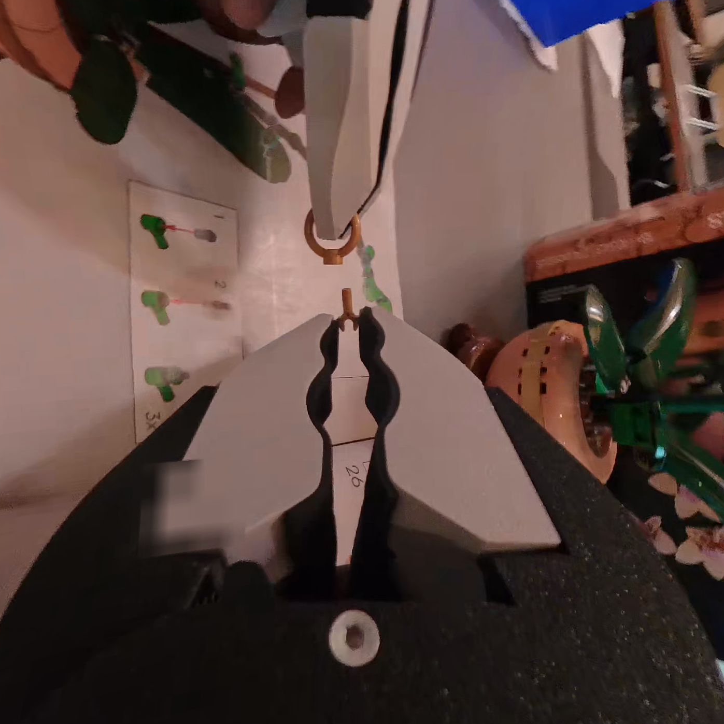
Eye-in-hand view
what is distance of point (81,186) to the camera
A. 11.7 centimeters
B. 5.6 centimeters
A
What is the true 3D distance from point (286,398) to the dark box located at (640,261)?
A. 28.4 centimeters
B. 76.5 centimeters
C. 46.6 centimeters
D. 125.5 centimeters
A
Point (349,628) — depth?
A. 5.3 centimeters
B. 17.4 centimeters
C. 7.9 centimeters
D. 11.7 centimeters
A
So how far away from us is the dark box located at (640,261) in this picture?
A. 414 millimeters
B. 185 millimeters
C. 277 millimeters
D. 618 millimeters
C
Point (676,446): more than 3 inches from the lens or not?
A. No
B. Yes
B
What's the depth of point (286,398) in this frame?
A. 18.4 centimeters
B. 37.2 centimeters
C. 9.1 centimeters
C
